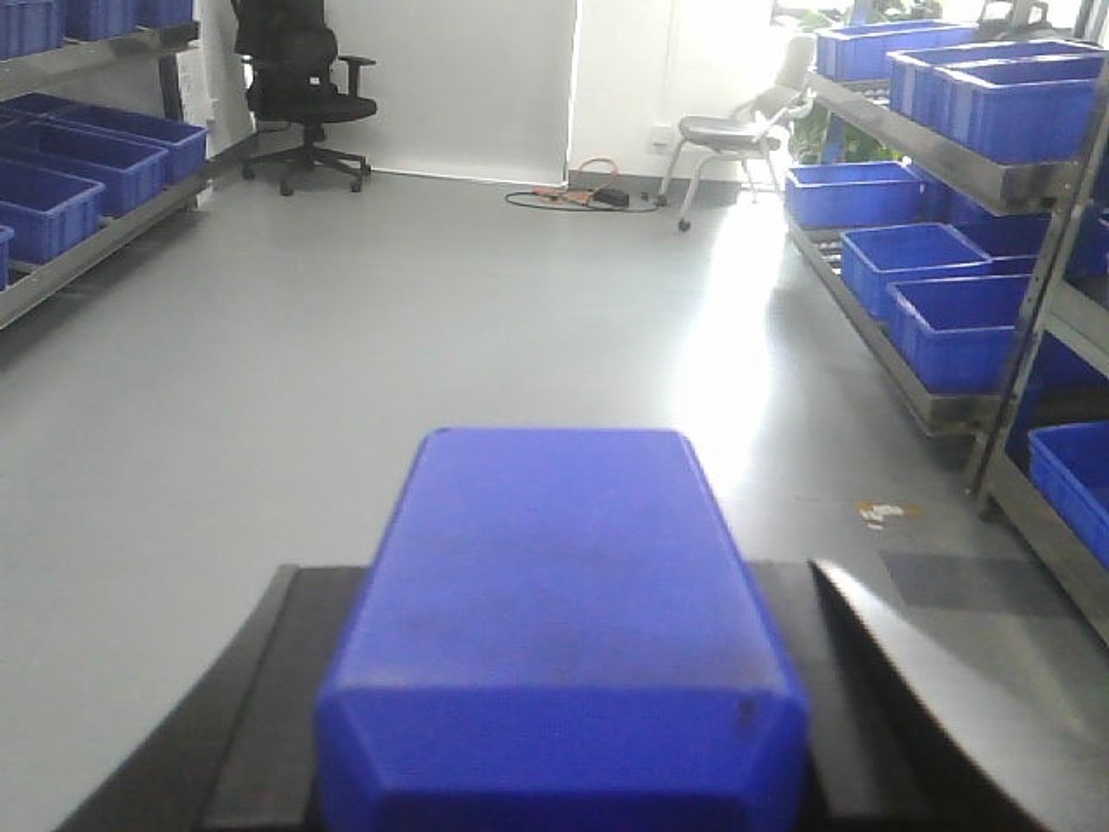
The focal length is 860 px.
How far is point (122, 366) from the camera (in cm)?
235.9
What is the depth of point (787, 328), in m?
2.970
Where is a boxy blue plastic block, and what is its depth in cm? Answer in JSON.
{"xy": [560, 659], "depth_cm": 7.4}
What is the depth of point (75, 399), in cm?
217.5
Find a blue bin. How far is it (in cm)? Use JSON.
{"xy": [926, 250], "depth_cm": 254.3}
